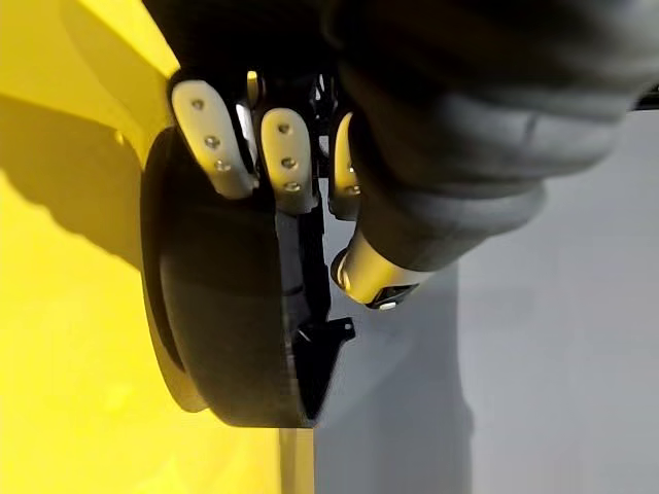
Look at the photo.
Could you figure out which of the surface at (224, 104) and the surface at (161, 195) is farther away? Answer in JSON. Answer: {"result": "surface at (161, 195)"}
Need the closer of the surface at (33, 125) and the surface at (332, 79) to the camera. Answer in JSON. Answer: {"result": "surface at (332, 79)"}
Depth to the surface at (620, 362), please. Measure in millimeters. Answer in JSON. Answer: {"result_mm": 597}
